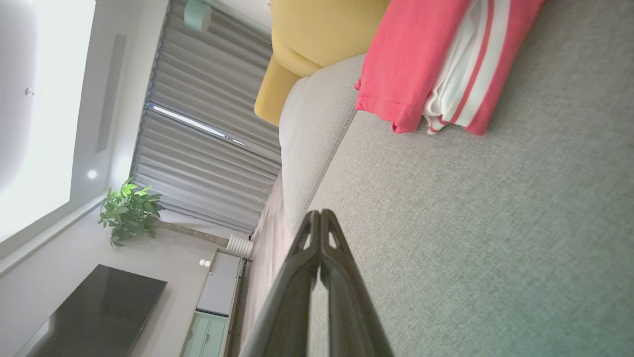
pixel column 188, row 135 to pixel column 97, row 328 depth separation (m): 1.5
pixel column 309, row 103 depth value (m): 1.0
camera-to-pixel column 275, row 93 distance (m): 2.6
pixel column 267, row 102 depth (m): 2.7
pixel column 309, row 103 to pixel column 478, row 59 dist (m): 0.9
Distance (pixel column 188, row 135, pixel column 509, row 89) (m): 4.0
